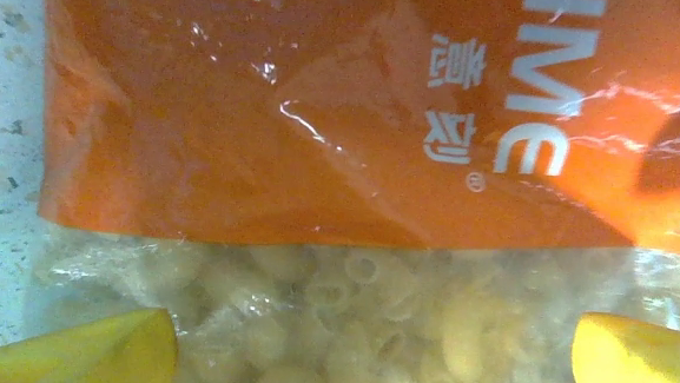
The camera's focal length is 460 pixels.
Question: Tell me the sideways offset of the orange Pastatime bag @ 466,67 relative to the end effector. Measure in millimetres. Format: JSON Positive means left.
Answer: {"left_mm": -19}

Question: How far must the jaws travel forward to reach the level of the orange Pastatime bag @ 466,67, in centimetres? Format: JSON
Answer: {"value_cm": 2.5}

